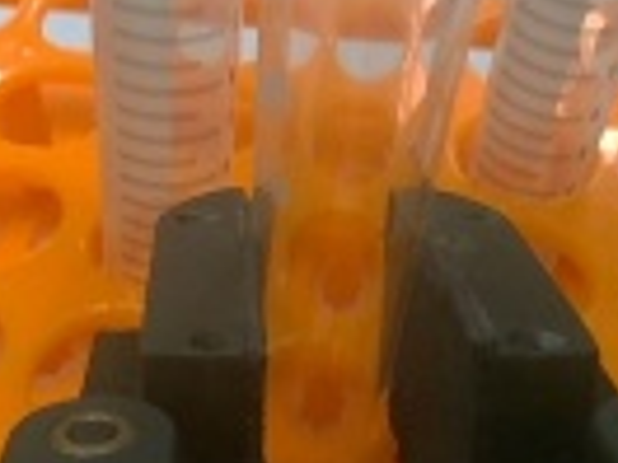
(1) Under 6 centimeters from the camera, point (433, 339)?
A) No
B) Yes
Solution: A
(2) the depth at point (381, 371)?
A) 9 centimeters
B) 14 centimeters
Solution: A
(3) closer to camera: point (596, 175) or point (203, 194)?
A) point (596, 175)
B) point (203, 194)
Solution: B
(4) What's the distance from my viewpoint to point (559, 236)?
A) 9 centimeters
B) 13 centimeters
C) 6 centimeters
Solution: B
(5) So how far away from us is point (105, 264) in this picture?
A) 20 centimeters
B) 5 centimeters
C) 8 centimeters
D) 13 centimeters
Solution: D
